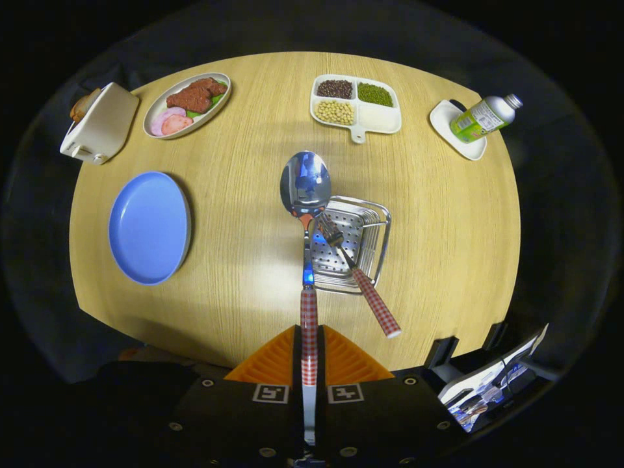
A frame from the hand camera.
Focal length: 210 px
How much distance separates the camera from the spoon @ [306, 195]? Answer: roughly 14.7 centimeters
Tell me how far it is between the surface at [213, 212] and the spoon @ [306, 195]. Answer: roughly 20.6 centimeters
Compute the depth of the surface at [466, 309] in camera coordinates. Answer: roughly 28.0 centimeters
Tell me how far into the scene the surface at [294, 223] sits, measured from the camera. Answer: roughly 29.2 centimeters
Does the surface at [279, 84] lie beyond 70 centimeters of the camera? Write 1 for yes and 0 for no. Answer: 0
